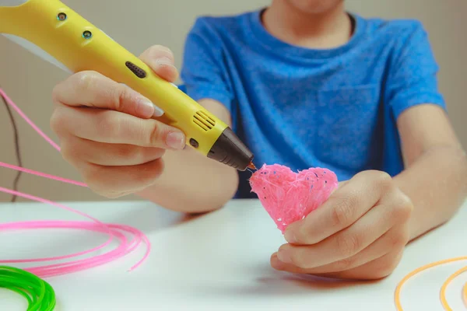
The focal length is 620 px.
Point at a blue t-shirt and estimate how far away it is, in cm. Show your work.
Pixel: (312, 92)
Endpoints: (181, 78), (443, 106)
Size in the image = √((443 - 181)² + (106 - 78)²) = 263 px
True size ≈ 34.2 cm
Depth = focal length · true size / size in the image = 620 · 34.2 / 263 = 80.6 cm
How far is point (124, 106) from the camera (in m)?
0.45
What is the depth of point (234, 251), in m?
0.54
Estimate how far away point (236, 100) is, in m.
0.83
